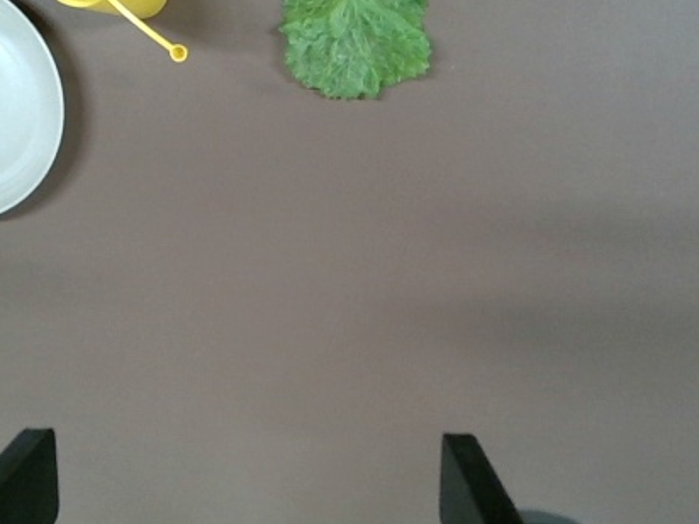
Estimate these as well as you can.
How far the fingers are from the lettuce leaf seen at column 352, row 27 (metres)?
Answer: 0.385m
